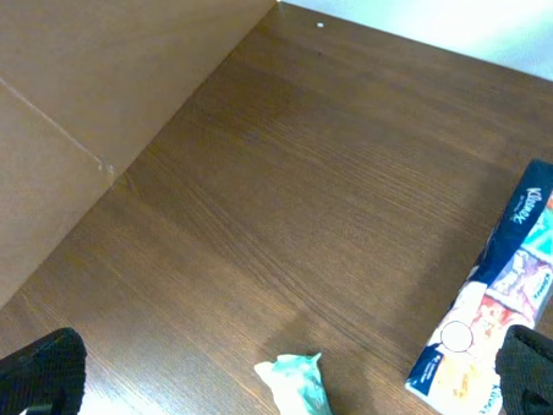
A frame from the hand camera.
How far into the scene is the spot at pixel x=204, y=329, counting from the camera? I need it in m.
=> approximately 0.476 meters
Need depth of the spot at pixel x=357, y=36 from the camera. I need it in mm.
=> approximately 621 millimeters
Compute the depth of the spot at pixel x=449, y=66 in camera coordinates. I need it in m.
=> approximately 0.544 meters
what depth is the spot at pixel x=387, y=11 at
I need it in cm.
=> approximately 57.8 centimeters
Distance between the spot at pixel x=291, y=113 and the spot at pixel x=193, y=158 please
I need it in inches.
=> approximately 6.3 inches
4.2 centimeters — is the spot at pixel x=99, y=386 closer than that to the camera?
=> no
